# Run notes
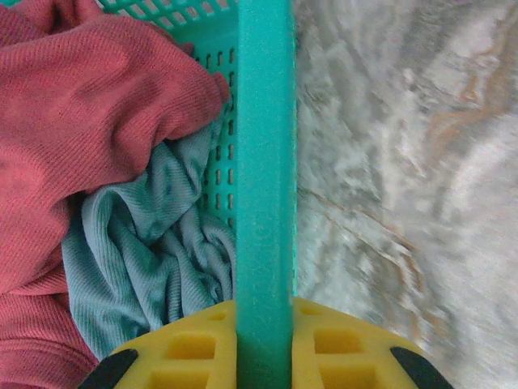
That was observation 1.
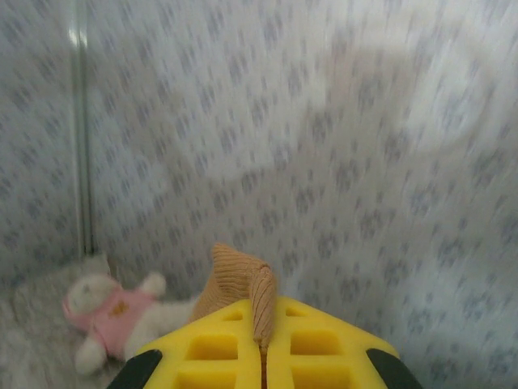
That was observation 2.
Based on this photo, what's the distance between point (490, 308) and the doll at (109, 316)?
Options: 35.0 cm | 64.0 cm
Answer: 64.0 cm
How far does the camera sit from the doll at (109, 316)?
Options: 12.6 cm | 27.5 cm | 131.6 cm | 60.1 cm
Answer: 60.1 cm
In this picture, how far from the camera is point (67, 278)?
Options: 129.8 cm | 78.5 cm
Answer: 78.5 cm
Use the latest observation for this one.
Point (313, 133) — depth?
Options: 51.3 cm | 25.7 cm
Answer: 51.3 cm
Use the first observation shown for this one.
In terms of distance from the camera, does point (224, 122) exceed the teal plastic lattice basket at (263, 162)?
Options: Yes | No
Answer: Yes
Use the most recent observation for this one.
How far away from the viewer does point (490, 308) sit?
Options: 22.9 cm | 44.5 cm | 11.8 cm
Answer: 44.5 cm
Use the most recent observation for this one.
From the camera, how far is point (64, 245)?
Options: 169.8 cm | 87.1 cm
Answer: 87.1 cm
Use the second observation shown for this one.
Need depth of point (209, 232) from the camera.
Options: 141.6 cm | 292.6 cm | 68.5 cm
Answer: 68.5 cm
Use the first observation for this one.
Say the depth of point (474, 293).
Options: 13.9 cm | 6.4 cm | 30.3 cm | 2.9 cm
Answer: 13.9 cm
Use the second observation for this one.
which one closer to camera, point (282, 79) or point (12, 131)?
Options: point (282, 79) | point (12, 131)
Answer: point (282, 79)
